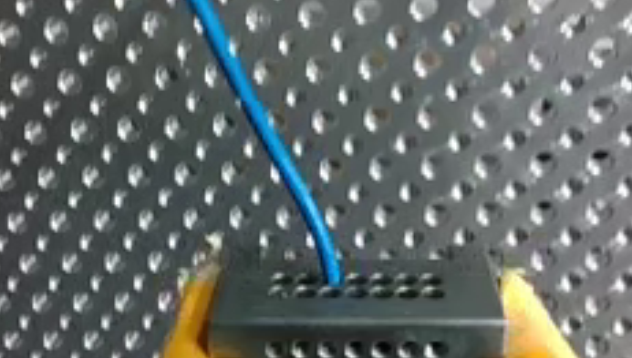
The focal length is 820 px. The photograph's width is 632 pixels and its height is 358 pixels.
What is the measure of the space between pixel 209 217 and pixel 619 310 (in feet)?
0.551

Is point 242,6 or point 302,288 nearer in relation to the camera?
point 302,288

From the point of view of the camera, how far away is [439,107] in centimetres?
30.0

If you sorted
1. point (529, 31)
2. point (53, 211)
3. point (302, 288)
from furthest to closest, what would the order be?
point (53, 211) > point (529, 31) > point (302, 288)

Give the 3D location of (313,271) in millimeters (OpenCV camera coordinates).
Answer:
(0, 14, 124)

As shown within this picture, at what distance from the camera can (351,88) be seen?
0.307m

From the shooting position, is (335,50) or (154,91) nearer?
(335,50)

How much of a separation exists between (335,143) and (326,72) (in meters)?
0.027

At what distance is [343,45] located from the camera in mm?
300

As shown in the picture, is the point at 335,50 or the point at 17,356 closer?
the point at 335,50

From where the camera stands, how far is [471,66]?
291 mm

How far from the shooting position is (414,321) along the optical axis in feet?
0.368

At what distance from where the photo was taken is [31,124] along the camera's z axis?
33.8cm

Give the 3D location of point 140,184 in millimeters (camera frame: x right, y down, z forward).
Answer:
(-72, 2, 340)

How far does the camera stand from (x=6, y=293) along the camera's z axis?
0.376 metres

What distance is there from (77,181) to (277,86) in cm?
9.8

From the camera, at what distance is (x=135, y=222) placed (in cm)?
34.6

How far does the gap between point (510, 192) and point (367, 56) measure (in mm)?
75

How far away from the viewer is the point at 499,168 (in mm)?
306

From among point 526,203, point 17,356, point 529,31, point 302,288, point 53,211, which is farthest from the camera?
point 17,356

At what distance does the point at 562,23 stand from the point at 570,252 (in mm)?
90

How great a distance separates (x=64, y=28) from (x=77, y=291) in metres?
0.118

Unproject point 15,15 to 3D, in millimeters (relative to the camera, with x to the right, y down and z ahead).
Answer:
(-114, -62, 318)
